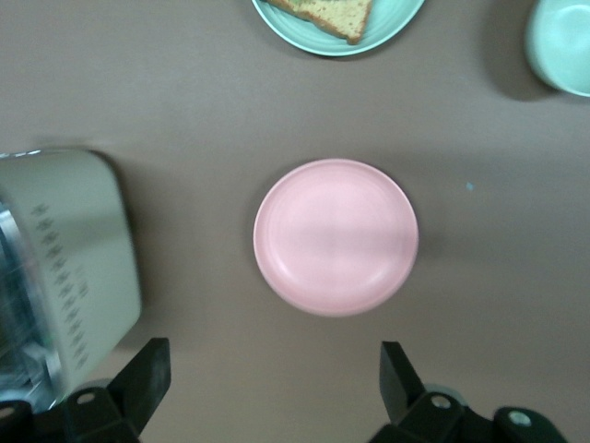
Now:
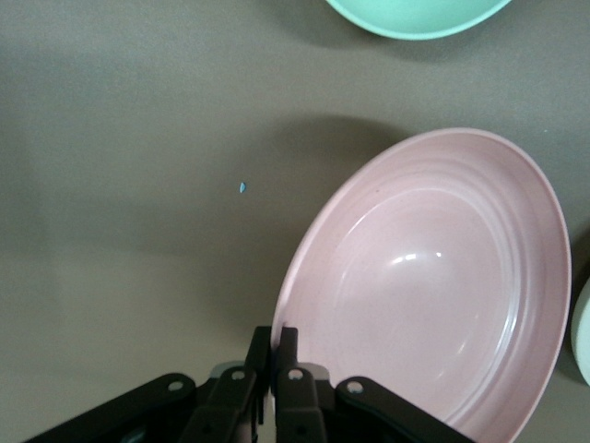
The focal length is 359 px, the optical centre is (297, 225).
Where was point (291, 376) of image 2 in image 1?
on the gripper
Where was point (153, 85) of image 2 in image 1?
[422, 132]
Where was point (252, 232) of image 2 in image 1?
[471, 216]
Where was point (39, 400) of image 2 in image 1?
[312, 343]
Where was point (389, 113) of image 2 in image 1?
[562, 137]
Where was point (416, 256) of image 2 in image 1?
out of view
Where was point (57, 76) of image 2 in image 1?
[367, 131]
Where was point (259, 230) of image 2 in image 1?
[476, 214]
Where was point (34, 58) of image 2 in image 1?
[356, 122]
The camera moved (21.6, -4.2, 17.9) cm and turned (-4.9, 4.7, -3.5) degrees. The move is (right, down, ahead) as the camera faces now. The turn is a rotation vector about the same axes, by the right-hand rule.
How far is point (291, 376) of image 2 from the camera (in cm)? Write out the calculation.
In image 1: it moves with the camera, so can't triangulate
Depth ≈ 11.8 cm
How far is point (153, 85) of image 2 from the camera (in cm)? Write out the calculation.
In image 1: (422, 132)
Lens distortion: small
With the camera's turn undone = (422, 132) rotated by (4.9, -4.7, 3.5) degrees = (399, 108)
Shift in x = 399 - 153 = 246 px
Pixels from centre = 399 - 297 = 102 px
Depth = (focal length × move right - pixels from centre × move ahead) / shift = (359 × 21.6 - 102 × 17.9) / 246 = (7754.4 - 1825.8) / 246 = 5928.6 / 246 = 24.1 cm
